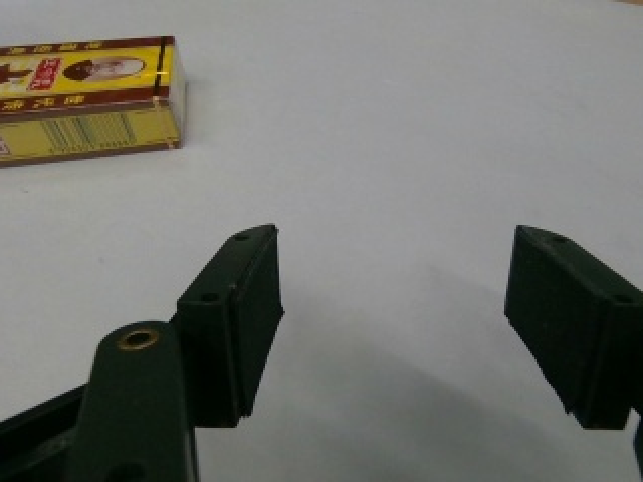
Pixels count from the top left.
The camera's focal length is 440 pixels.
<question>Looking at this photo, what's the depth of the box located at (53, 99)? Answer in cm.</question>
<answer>17.7 centimeters</answer>
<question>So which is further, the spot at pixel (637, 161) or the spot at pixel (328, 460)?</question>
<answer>the spot at pixel (637, 161)</answer>
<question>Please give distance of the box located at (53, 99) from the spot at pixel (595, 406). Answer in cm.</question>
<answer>20.2 centimeters</answer>
